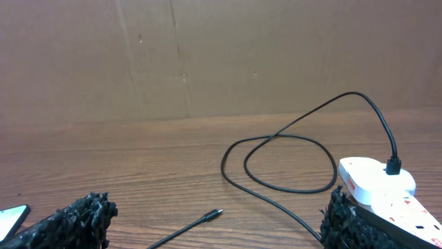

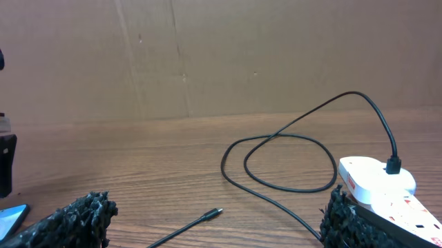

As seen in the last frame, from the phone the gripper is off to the right.
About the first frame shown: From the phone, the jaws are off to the right as seen in the photo.
